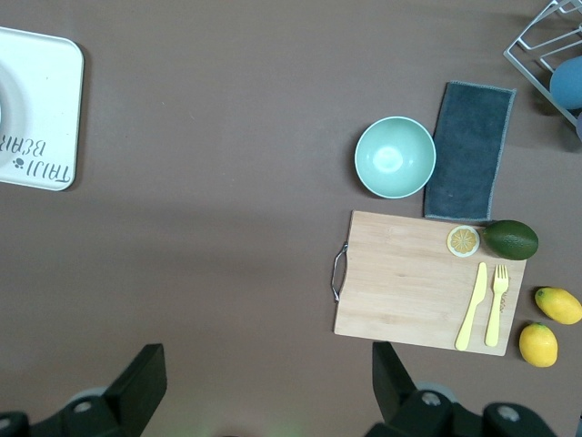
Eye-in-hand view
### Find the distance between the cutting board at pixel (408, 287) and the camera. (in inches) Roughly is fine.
25 in, roughly.

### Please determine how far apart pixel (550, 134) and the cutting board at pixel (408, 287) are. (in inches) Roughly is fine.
I'd say 14 in.

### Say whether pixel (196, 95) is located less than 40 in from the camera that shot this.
Yes

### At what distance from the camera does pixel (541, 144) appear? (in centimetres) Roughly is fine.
I'd estimate 61 cm.

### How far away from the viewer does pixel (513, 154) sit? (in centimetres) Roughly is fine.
Pixel (513, 154) sits about 62 cm away.

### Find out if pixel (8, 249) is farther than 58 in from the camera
No

